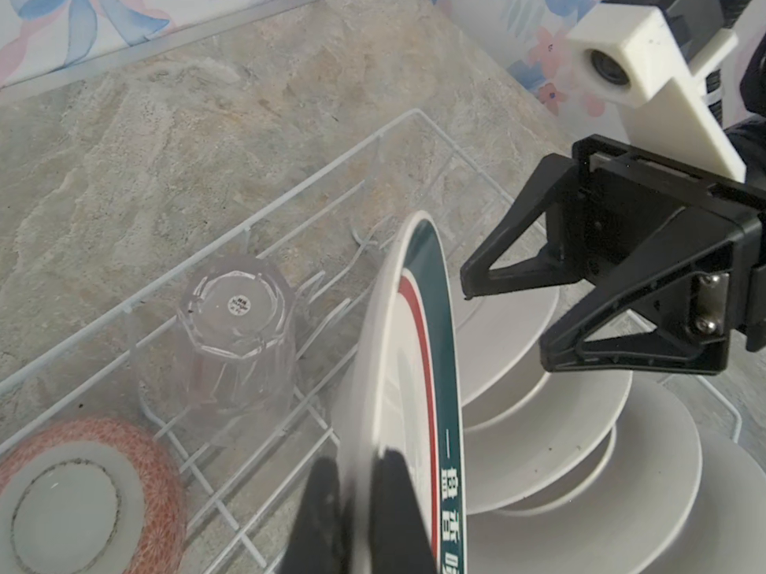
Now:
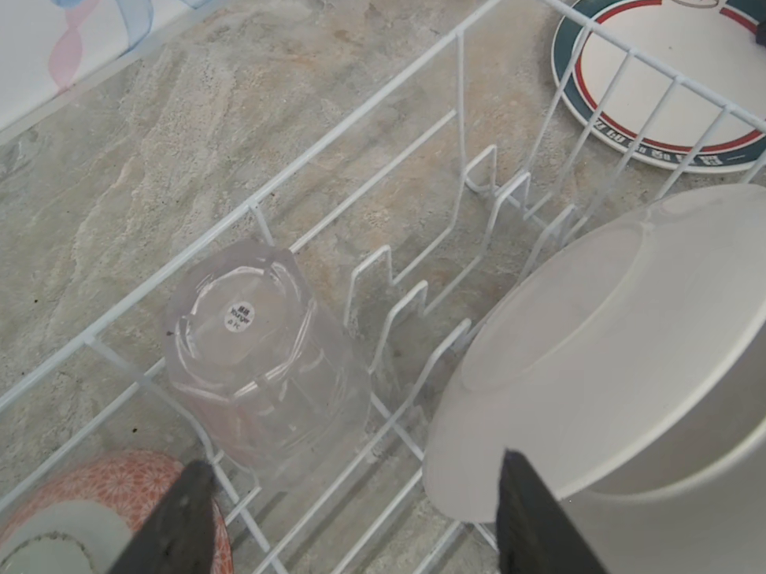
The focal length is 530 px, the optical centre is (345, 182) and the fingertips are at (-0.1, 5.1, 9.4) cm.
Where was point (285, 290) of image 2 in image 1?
[271, 292]
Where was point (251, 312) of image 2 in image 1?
[248, 303]
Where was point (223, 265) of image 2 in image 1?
[220, 268]
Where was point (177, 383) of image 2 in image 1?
[193, 345]
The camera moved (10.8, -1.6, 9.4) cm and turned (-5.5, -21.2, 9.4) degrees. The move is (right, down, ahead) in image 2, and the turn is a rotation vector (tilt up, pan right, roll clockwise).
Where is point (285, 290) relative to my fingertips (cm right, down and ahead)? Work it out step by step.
Match in image 1: (271, 292)
Lens distortion: small
Without the rotation = (271, 292) rotated by (5.5, 21.2, -9.4) degrees = (484, 236)
Shift in x = 484 − 285 = 199 px
Pixels from centre = 484 − 345 = 139 px
Depth = (focal length × move right − pixels from centre × move ahead) / shift = (530 × 10.8 − 139 × 9.4) / 199 = (5724 − 1306.6) / 199 = 4417.4 / 199 = 22.2 cm
Right of the camera ≈ -2.5 cm
Down from the camera ≈ 4.2 cm
From the fingertips = (right, down, depth) − fingertips = (-2.5, 4.2, 22.2) − (-0.1, 5.1, 9.4) = (-2.4, -0.9, 12.8) cm
Would the fingertips close on that exact spot? no
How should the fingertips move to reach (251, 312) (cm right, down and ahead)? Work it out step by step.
Match in image 1: (248, 303)
Lens distortion: small
Without the rotation = (248, 303) rotated by (5.5, 21.2, -9.4) degrees = (462, 249)
Shift in x = 462 − 251 = 211 px
Pixels from centre = 462 − 345 = 117 px
Depth = (focal length × move right − pixels from centre × move ahead) / shift = (530 × 10.8 − 117 × 9.4) / 211 = (5724 − 1099.8) / 211 = 4624.2 / 211 = 21.9 cm
Right of the camera ≈ -3.9 cm
Down from the camera ≈ 5.0 cm
From the fingertips = (right, down, depth) − fingertips = (-3.9, 5.0, 21.9) − (-0.1, 5.1, 9.4) = (-3.8, -0.1, 12.5) cm
Would the fingertips close on that exact spot? no
